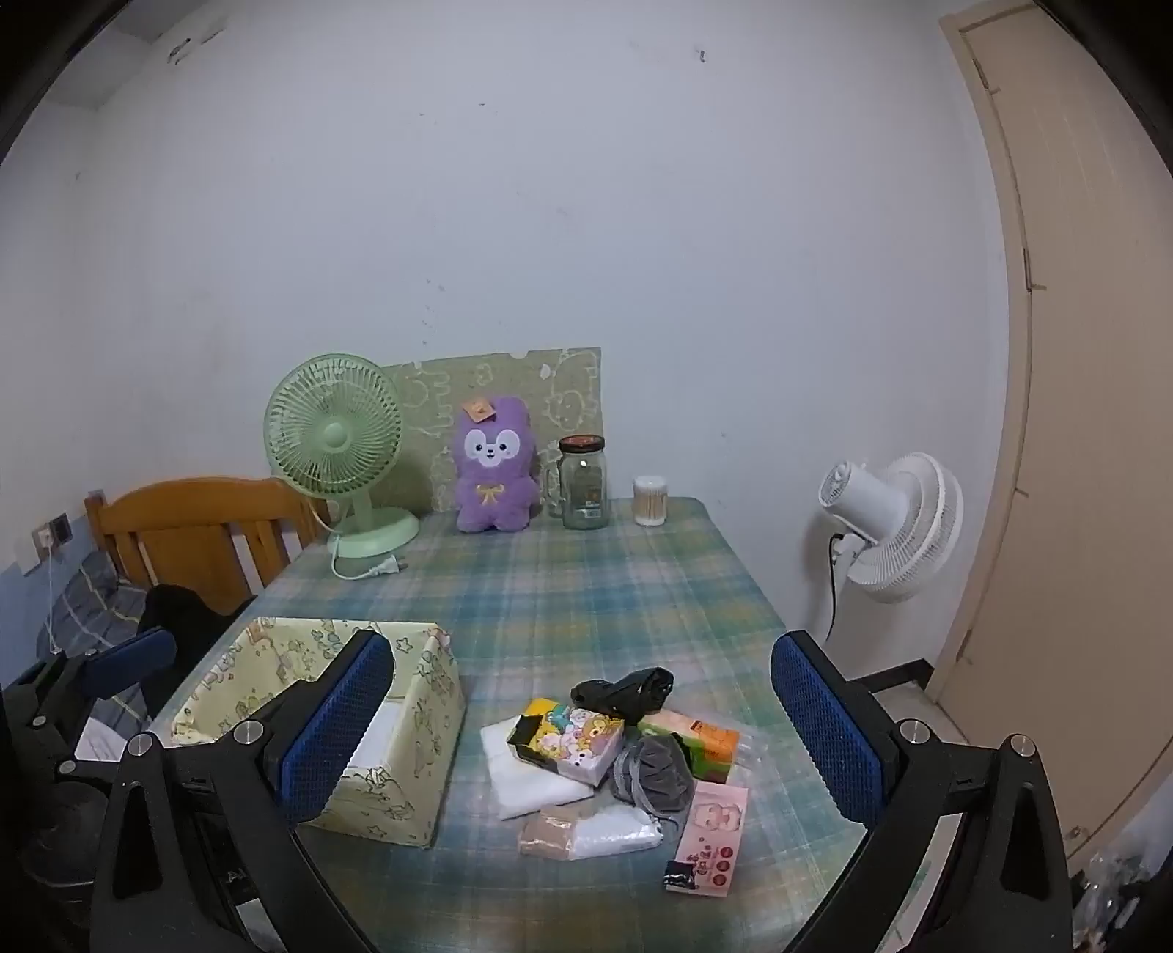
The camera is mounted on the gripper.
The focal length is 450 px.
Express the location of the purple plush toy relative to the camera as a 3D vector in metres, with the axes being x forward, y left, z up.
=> (0.718, 0.141, 0.086)
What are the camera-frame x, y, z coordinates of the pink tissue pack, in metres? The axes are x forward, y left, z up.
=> (0.222, -0.081, -0.228)
